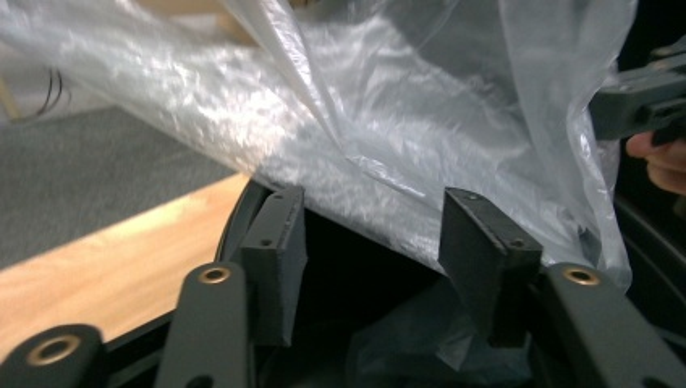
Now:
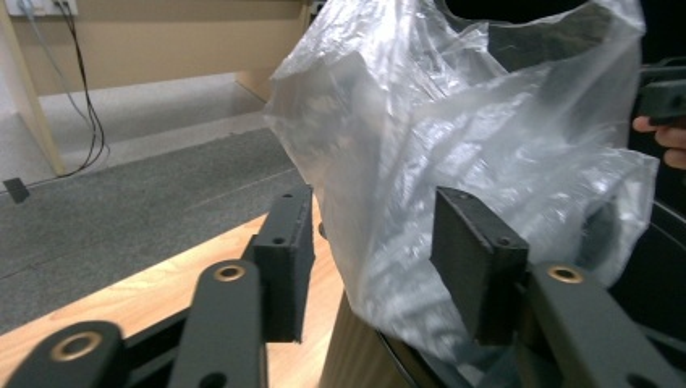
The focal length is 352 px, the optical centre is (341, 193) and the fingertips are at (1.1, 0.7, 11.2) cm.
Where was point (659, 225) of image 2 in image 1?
[631, 238]
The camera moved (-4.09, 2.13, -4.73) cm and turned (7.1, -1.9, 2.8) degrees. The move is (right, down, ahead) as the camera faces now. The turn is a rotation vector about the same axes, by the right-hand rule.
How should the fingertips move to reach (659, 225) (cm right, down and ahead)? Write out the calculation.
In image 1: (631, 238)
Lens distortion: small
Without the rotation = (631, 238) rotated by (-7.1, 1.9, -2.8) degrees = (661, 270)
Disparity in y = 270 − 225 = 45 px
Pixels from centre = 270 − 193 = 77 px
Depth = (focal length × move down − pixels from centre × move ahead) / disparity = (352 × 2.13 − 77 × (-4.73)) / 45 = (749.76 − (-364.21)) / 45 = 1113.97 / 45 = 24.8 cm
Right of the camera ≈ 22.7 cm
Down from the camera ≈ 2.3 cm
Offset = (right, down, depth) − fingertips = (22.7, 2.3, 24.8) − (1.1, 0.7, 11.2) = (21.6, 1.6, 13.6) cm
Would closing now pinch that exact spot? no
